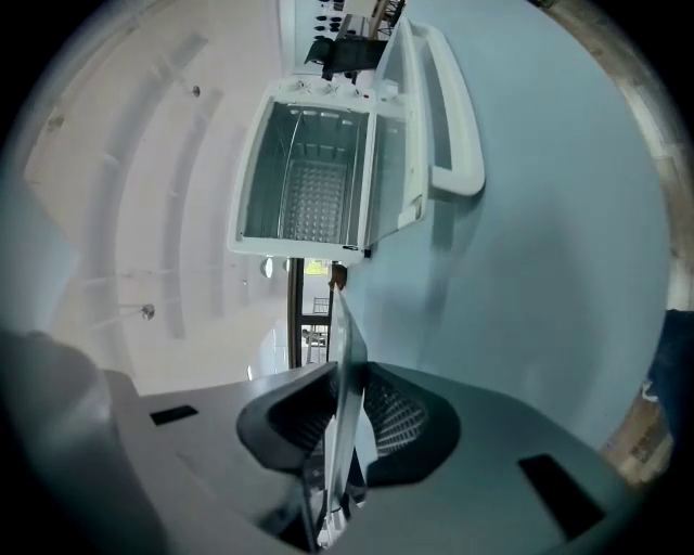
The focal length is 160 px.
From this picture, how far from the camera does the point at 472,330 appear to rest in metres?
0.094

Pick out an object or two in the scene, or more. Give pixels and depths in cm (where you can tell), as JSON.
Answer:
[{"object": "wire rack", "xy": [316, 201]}, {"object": "oven", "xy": [316, 164], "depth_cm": 48.3}]

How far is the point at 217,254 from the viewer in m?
3.273

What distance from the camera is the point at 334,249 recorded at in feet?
0.965

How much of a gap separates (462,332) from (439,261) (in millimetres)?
62

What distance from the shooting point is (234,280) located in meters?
3.914

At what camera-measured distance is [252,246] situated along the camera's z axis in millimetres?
263

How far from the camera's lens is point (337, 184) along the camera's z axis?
0.508 metres

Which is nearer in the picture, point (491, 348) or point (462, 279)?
point (491, 348)

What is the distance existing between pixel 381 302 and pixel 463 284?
0.164 m

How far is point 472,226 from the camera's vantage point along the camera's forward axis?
95mm

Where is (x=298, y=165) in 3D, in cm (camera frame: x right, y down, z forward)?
(-17.5, -39.8, 47.2)

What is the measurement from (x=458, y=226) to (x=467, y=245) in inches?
0.76

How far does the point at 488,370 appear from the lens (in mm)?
75

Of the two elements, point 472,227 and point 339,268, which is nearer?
point 472,227

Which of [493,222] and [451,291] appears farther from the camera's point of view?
[451,291]

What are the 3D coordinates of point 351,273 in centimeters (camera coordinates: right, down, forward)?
(0.4, -2.8, 51.1)

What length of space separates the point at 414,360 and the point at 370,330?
147 millimetres
